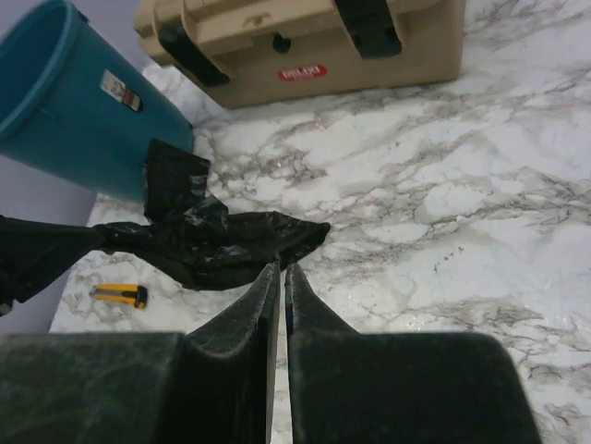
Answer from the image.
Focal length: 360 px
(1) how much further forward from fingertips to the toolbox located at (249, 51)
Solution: 42 cm
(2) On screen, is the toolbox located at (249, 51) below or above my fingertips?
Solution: above
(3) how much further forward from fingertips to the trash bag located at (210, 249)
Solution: 21 cm
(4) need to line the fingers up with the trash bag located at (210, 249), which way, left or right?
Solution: left
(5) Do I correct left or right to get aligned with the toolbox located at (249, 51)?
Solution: left
